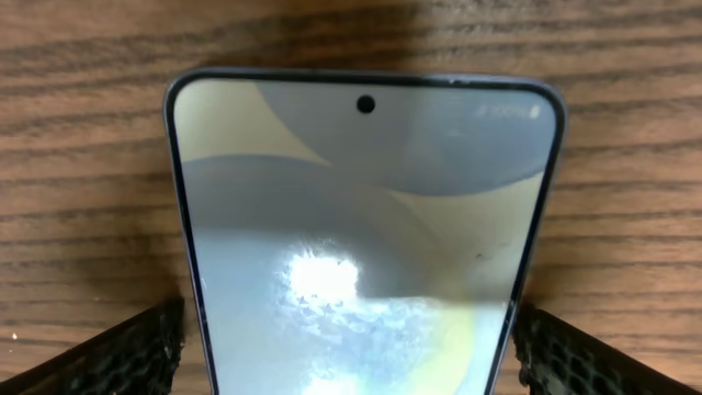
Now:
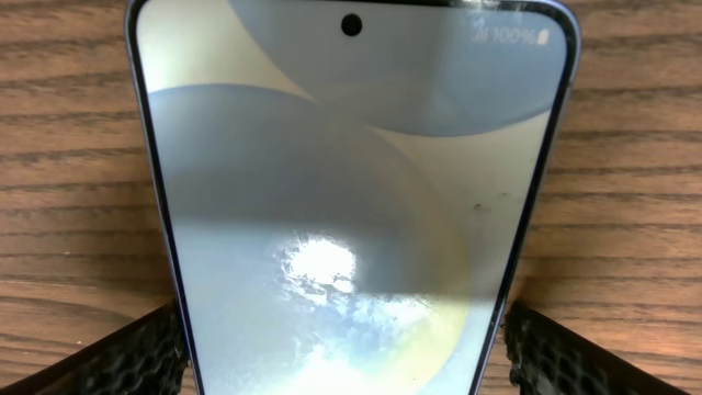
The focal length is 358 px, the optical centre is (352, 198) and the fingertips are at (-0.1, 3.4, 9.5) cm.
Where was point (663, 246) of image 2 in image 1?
[651, 282]
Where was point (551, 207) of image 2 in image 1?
[547, 250]
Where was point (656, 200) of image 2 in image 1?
[642, 241]
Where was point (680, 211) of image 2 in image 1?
[664, 250]
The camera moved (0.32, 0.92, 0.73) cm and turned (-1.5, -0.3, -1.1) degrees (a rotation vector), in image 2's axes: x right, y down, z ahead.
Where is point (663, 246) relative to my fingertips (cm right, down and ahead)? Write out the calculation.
Same point in image 1: (651, 282)
Lens distortion: small
Corrected for the turn = (651, 282) rotated by (1.5, 0.3, 1.1) degrees = (651, 278)
Disparity in y = 278 - 246 = 32 px
Pixels from centre = 278 - 198 = 80 px
Depth = (focal length * move down - pixels from centre * move ahead) / disparity = (358 * 0.92 - 80 * 0.73) / 32 = (329.36 - 58.4) / 32 = 270.96 / 32 = 8.5 cm
Right of the camera ~ 7.5 cm
Down from the camera ~ 1.2 cm
From the fingertips = (right, down, depth) - fingertips = (7.5, 1.2, 8.5) - (-0.1, 3.4, 9.5) = (7.6, -2.2, -1.0) cm
Between the fingers? no
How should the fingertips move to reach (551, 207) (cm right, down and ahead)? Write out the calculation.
Same point in image 1: (547, 250)
Lens distortion: small
Corrected for the turn = (547, 250) rotated by (1.5, 0.3, 1.1) degrees = (548, 244)
Disparity in y = 244 - 207 = 37 px
Pixels from centre = 244 - 198 = 46 px
Depth = (focal length * move down - pixels from centre * move ahead) / disparity = (358 * 0.92 - 46 * 0.73) / 37 = (329.36 - 33.58) / 37 = 295.78 / 37 = 8.0 cm
Right of the camera = (x - centre x) * depth / focal length = (551 - 352) * 8.0 / 358 = 4.4 cm
Down from the camera = (y - centre y) * depth / focal length = (207 - 198) * 8.0 / 358 = 0.2 cm
From the fingertips = (right, down, depth) - fingertips = (4.4, 0.2, 8.0) - (-0.1, 3.4, 9.5) = (4.5, -3.2, -1.5) cm
Between the fingers? no
